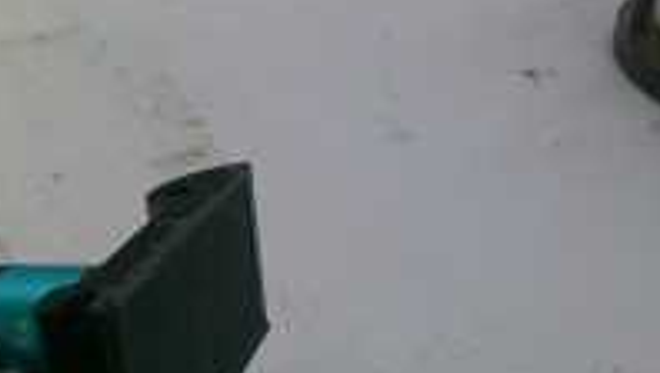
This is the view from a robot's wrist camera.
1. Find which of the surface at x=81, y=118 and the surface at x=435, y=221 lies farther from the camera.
The surface at x=81, y=118 is more distant.
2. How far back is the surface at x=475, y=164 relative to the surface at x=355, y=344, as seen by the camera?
The surface at x=475, y=164 is 5.0 cm farther back.
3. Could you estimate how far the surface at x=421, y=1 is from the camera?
Roughly 30.6 cm.
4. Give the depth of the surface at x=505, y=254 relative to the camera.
Somewhere near 18.1 cm.
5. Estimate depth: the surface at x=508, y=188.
About 20.3 cm.
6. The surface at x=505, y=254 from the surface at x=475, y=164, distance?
Around 3.9 cm, point to point.
